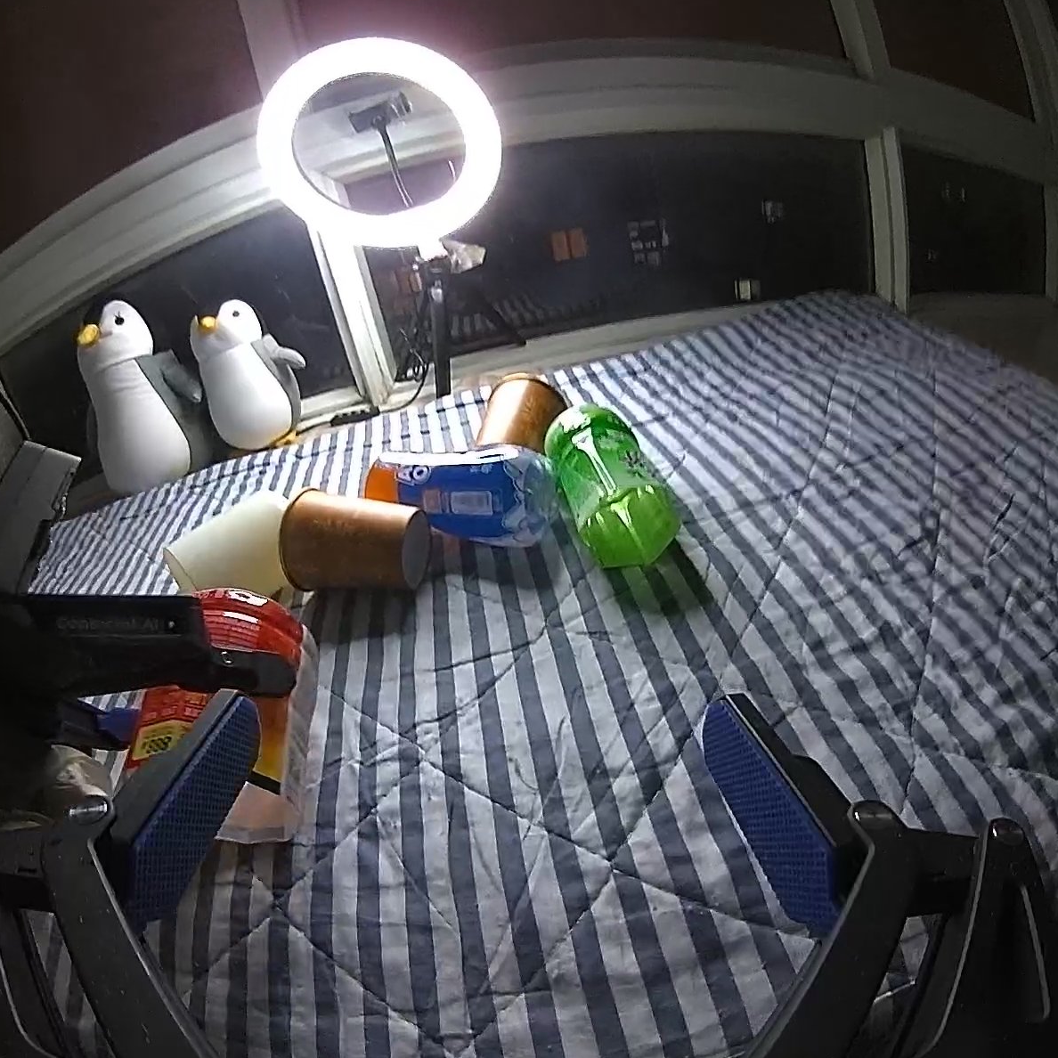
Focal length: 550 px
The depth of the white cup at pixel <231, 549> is 35 cm.
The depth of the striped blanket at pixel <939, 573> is 25 cm.
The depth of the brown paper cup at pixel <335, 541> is 34 cm.
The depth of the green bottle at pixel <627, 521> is 31 cm.
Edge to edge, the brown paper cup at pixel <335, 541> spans 6 cm.
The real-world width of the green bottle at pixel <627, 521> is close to 6 cm.
